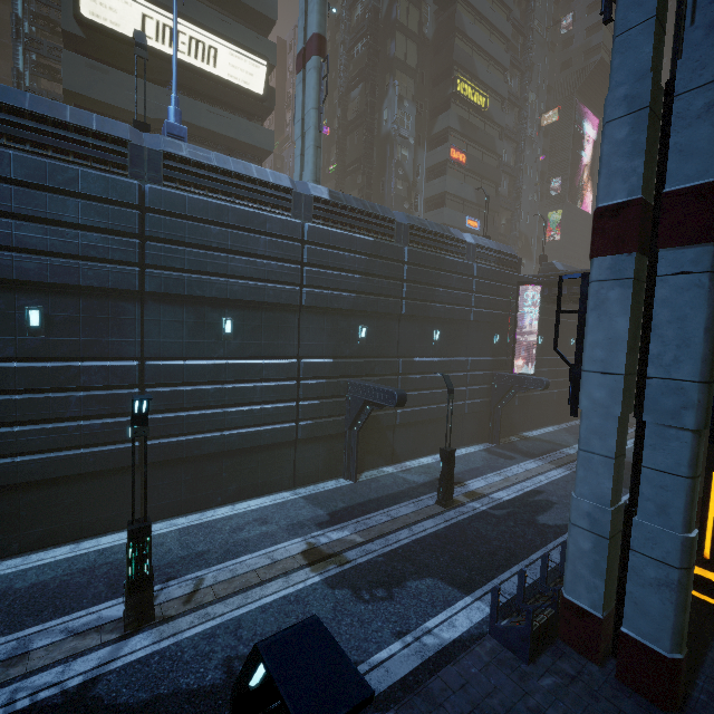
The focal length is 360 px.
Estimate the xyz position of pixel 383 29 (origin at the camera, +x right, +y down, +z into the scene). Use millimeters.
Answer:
(2371, -29608, 32281)

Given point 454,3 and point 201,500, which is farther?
point 454,3

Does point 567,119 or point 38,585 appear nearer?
point 38,585

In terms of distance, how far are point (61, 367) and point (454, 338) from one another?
62.1 ft

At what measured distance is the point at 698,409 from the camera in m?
6.63

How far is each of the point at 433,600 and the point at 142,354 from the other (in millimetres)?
12166

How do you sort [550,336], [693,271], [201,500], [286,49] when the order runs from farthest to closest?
1. [286,49]
2. [550,336]
3. [201,500]
4. [693,271]

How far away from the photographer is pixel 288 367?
50.9ft

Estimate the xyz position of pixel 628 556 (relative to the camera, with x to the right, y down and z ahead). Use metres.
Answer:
(5.98, 4.38, 7.86)

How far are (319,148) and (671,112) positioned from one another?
50.0ft

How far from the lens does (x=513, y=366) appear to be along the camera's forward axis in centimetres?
2523

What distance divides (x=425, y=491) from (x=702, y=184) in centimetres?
1418

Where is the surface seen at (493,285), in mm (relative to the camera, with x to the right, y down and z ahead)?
(9122, -4803, 23828)

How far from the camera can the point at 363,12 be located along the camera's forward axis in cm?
3491

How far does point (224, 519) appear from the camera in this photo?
44.3 feet

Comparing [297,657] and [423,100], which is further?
[423,100]

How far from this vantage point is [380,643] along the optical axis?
838 centimetres

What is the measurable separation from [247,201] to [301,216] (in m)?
2.42

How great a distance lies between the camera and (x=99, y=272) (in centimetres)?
1139

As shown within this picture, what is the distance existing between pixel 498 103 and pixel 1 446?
4832 centimetres

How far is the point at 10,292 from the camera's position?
1038 cm

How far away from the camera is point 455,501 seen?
1573 cm

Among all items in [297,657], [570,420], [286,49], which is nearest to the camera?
[297,657]
